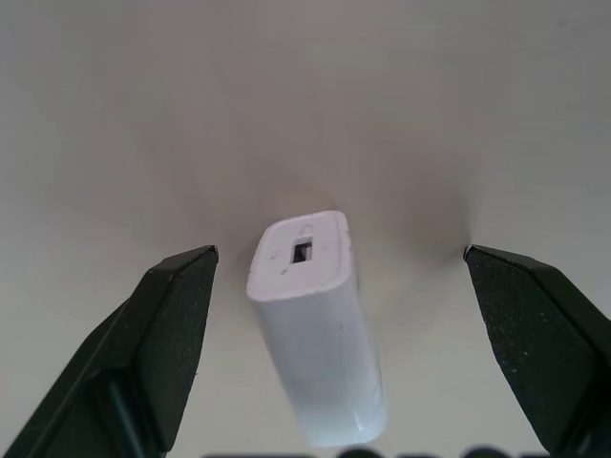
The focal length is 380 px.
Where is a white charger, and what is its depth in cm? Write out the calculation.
Location: (315, 334)
Edge pixels: (265, 344), (366, 322)
Apparent size = √((366 − 265)² + (344 − 322)²) = 103 px
Actual size ≈ 2.3 cm
Depth = focal length × actual size ÷ apparent size = 380 × 2.3 ÷ 103 = 8.5 cm
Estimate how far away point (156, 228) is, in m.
0.106
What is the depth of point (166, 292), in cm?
7.1
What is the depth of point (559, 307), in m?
0.065
